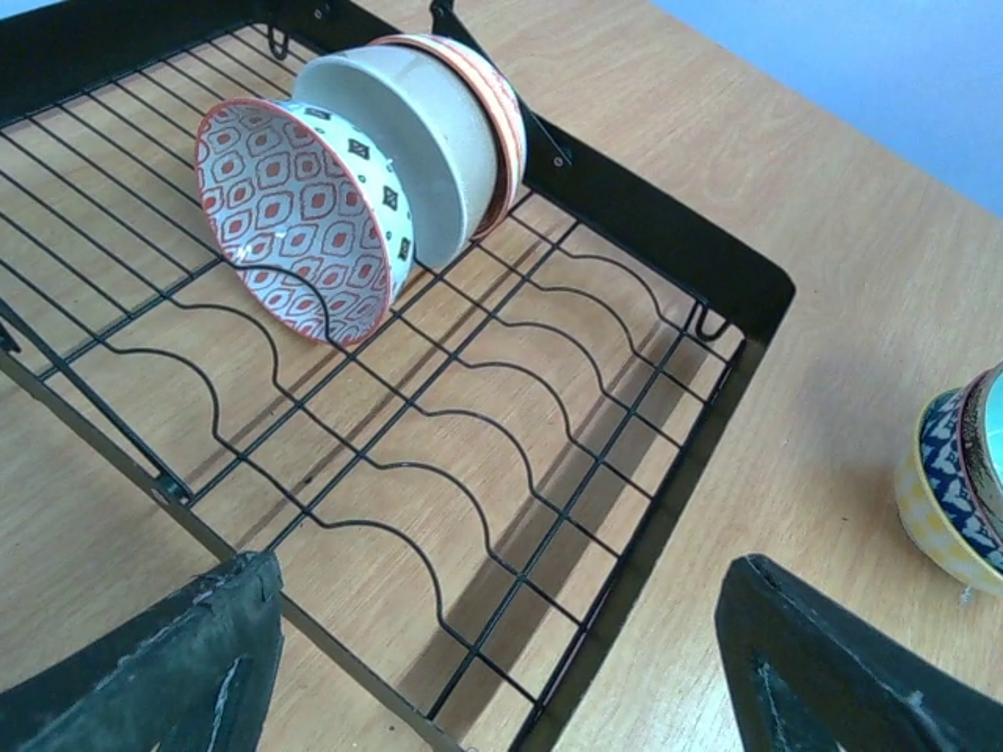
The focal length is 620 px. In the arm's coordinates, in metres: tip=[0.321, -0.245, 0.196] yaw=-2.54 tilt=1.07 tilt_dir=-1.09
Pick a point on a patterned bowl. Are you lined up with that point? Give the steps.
Patterned bowl: pixel (306, 220)
Where the gripper would land if lowered vertically: (407, 708)
Gap right in the picture ≈ -0.078 m
Gap up in the picture ≈ 0.224 m
Picture right, in the arm's axes = (cos(yaw), sin(yaw)) = (cos(-2.54), sin(-2.54)) = (-0.824, -0.566)
Picture up, in the arm's axes = (-sin(yaw), cos(yaw)) = (0.566, -0.824)
Move = gap right × picture right + gap up × picture up = -0.078 × (-0.824, -0.566) + 0.224 × (0.566, -0.824) = (0.191, -0.140) m
New position = tip + move = (0.321, -0.245) + (0.191, -0.140) = (0.512, -0.385) m
Distance to move = √(0.191² + (-0.140)²) = 0.237 m
Lined up (within 0.02 m)? 0.237 ≥ 0.02, so no
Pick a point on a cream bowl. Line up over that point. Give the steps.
Cream bowl: pixel (431, 132)
Where the gripper would land if lowered vertically: (407, 708)
Gap right in the picture ≈ -0.019 m (as if seen from straight overhead; perspective puts the point's pixel right of the landing spot)
Gap up in the picture ≈ 0.213 m
Picture right, in the arm's axes = (cos(yaw), sin(yaw)) = (cos(-2.54), sin(-2.54)) = (-0.824, -0.566)
Picture up, in the arm's axes = (-sin(yaw), cos(yaw)) = (0.566, -0.824)
Move = gap right × picture right + gap up × picture up = -0.019 × (-0.824, -0.566) + 0.213 × (0.566, -0.824) = (0.136, -0.165) m
New position = tip + move = (0.321, -0.245) + (0.136, -0.165) = (0.457, -0.410) m
Distance to move = √(0.136² + (-0.165)²) = 0.214 m
Already lined up (within 0.02 m)? 0.214 ≥ 0.02, so no
